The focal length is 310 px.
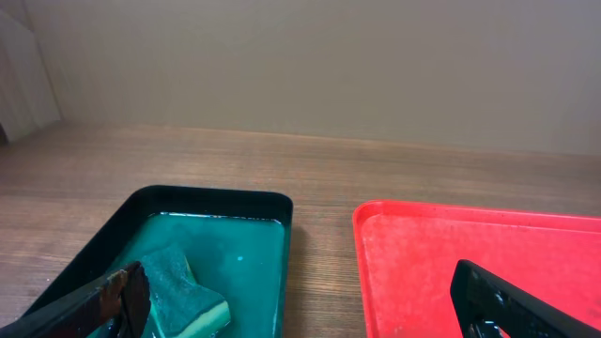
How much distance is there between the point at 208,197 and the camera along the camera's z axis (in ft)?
1.185

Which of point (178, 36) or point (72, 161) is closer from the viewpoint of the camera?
point (72, 161)

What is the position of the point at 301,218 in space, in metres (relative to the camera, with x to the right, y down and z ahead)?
(0.001, 0.061, 0.387)

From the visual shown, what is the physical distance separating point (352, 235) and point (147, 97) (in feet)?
1.577

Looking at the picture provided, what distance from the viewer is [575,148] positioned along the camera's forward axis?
0.599 m

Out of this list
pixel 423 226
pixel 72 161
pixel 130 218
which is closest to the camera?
pixel 130 218

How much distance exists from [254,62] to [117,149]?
282 mm

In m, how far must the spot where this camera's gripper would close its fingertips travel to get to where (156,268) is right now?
0.217

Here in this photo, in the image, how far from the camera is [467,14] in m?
0.491

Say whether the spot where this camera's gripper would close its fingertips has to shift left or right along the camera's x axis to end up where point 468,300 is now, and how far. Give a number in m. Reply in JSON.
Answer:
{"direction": "right", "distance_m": 0.049}

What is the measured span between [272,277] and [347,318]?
80 mm

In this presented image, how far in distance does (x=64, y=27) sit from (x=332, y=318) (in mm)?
648

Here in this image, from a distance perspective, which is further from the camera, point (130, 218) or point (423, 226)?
point (423, 226)

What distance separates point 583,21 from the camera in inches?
19.20

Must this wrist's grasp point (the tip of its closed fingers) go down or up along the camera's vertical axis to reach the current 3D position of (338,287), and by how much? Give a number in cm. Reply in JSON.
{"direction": "down", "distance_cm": 8.1}

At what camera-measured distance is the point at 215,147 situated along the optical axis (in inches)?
21.51

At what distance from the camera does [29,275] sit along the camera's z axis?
0.949ft

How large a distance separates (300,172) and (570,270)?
0.350 metres

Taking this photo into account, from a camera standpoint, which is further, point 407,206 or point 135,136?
point 135,136

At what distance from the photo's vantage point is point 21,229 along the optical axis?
0.342m

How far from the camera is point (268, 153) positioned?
538mm

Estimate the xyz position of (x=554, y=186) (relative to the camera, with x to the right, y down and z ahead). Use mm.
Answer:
(410, 27, 488)

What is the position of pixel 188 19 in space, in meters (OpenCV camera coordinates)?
(-0.193, -0.258, 0.518)

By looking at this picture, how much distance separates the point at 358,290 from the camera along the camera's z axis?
0.295 m

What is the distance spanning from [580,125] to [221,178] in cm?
67.0

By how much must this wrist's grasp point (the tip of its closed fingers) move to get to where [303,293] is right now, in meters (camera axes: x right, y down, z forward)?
(0.004, 0.084, 0.194)

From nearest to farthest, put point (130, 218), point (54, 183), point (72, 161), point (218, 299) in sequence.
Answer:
point (218, 299) < point (130, 218) < point (54, 183) < point (72, 161)
